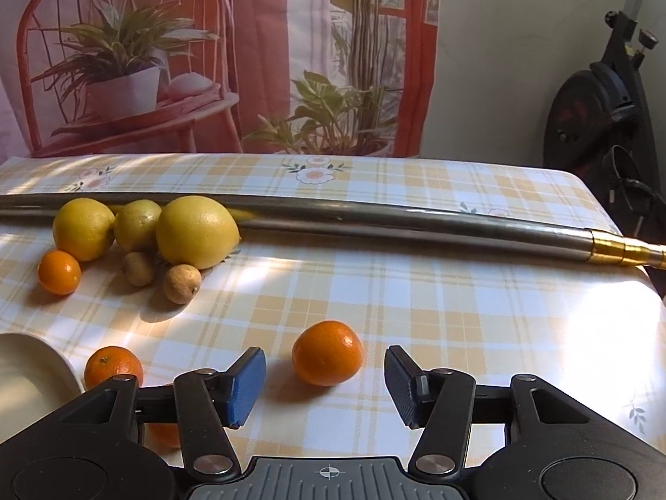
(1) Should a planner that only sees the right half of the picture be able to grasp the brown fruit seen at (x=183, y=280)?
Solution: no
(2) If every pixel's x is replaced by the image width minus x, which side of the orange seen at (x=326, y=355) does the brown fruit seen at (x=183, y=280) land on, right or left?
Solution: right
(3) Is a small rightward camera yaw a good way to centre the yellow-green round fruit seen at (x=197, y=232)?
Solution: no
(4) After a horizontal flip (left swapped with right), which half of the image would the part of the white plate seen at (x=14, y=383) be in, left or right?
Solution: right
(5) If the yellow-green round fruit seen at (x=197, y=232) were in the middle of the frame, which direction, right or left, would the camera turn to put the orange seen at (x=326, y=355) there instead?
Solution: right
